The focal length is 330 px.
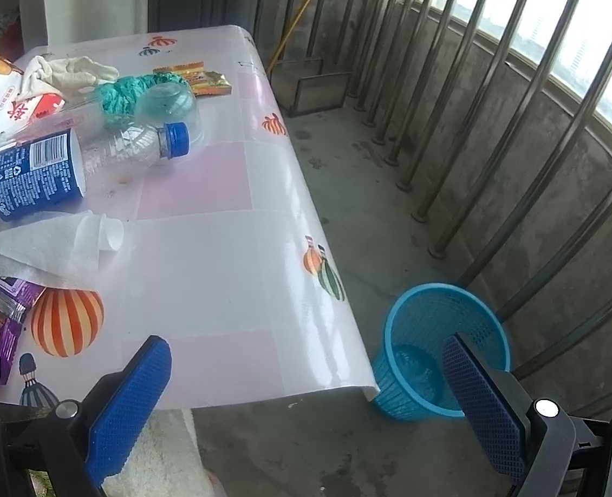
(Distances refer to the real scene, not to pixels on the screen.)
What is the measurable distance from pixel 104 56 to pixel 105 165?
436 mm

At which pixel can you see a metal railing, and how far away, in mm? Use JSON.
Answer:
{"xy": [542, 81], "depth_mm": 498}

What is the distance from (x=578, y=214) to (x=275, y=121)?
678mm

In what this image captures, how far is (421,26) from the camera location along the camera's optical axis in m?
0.91

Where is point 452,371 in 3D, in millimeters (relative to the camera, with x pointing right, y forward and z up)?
(48, 98, -41)

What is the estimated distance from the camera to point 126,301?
0.19m

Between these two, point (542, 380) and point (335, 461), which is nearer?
point (335, 461)

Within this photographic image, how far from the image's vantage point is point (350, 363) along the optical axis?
0.642ft

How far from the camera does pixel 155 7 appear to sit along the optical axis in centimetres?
79.8

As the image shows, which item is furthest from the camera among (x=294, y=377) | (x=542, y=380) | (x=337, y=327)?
(x=542, y=380)

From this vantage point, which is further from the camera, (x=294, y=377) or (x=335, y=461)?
(x=335, y=461)

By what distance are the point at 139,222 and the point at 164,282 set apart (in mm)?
61

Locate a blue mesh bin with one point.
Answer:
(435,351)

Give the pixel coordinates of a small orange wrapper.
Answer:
(191, 76)

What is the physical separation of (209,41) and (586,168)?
32.81 inches

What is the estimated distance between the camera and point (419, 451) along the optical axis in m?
0.57

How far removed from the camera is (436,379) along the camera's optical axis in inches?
25.22

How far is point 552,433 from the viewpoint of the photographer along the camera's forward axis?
51 millimetres

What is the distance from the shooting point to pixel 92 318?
0.577 feet

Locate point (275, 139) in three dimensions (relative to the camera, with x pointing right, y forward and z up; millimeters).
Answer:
(-31, 335, 114)
